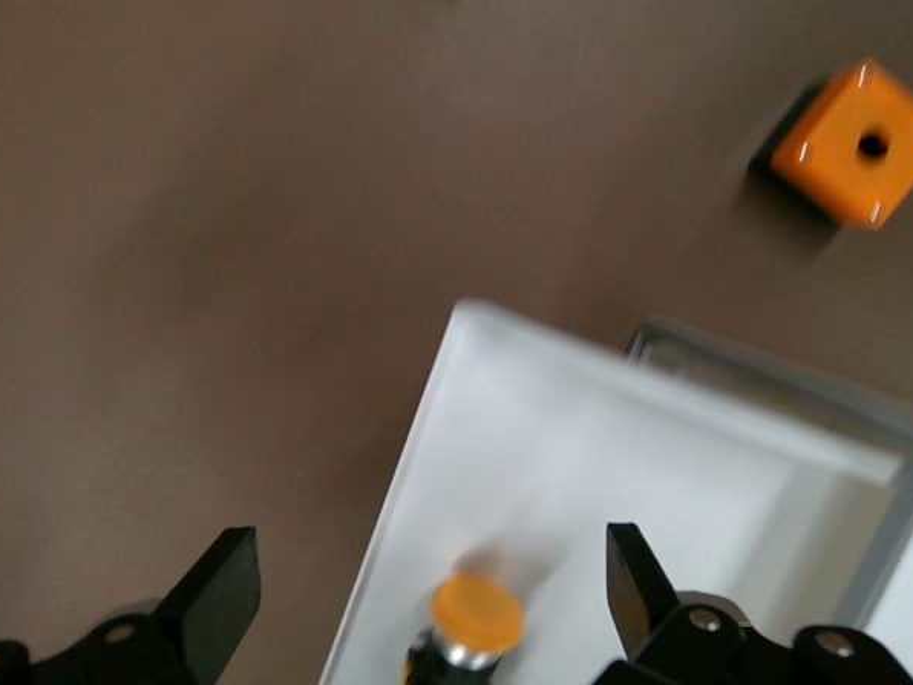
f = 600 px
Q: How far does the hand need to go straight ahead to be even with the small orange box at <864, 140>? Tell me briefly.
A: About 24.5 centimeters.
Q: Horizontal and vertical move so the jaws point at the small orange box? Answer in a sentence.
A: Shift 27.6 centimeters to the right and 15.2 centimeters up.
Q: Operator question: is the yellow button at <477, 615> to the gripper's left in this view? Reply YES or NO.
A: NO
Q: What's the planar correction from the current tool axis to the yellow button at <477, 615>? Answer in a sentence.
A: To center the yellow button at <477, 615> on the tool axis, the gripper moves 1.3 centimeters to the right and 6.6 centimeters down.
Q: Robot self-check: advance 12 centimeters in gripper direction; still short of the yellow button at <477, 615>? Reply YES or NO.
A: NO
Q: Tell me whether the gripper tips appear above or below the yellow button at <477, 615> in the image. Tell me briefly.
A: In the image, the gripper tips are above the yellow button at <477, 615>.
